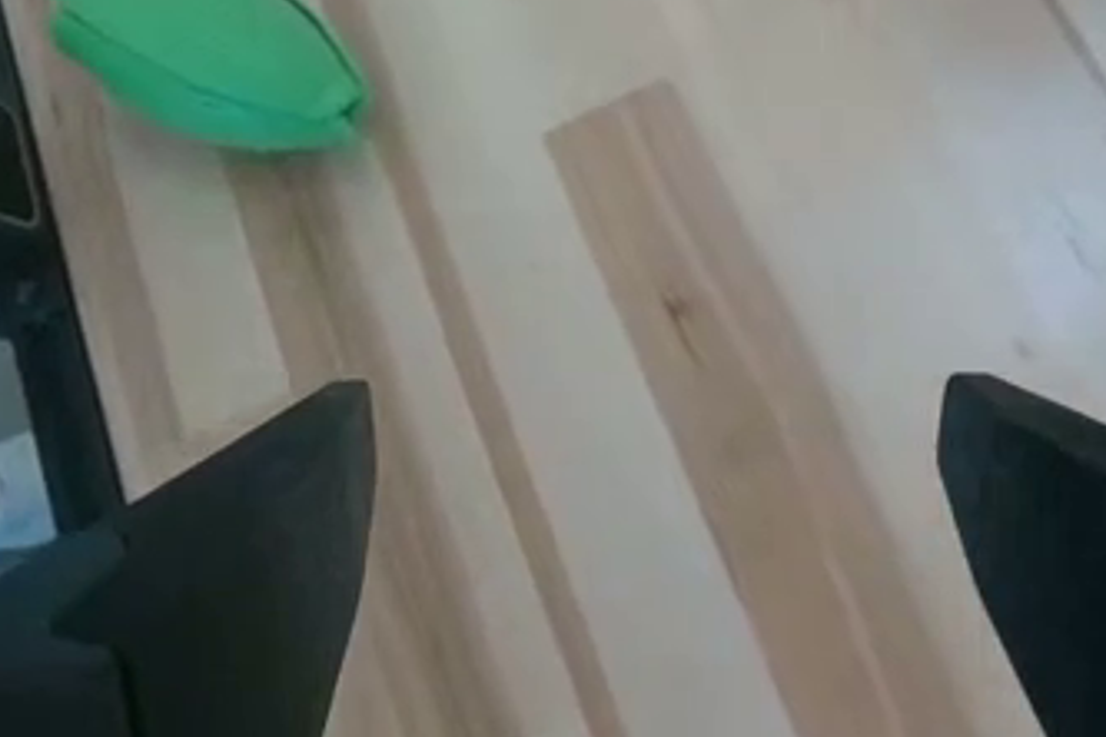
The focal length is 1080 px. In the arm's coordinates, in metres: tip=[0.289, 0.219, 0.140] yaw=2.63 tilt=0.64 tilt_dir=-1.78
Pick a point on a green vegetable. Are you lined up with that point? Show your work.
Green vegetable: at (210, 48)
Spot straight below the gripper: (742, 471)
Error right in the image ≈ -0.129 m
Error up in the image ≈ 0.105 m
Image right, in the arm's axes = (cos(yaw), sin(yaw)) = (cos(2.63), sin(2.63)) = (-0.872, 0.490)
Image up, in the arm's axes = (-sin(yaw), cos(yaw)) = (-0.490, -0.872)
Move = error right * image right + error up * image up = -0.129 * (-0.872, 0.490) + 0.105 * (-0.490, -0.872) = (0.061, -0.155) m
Goal = tip + move = (0.289, 0.219) + (0.061, -0.155) = (0.350, 0.064) m
Length of the move = sqrt(0.061^2 + (-0.155)^2) = 0.167 m
Lined up (within 0.02 m)? 0.167 >= 0.02, so no
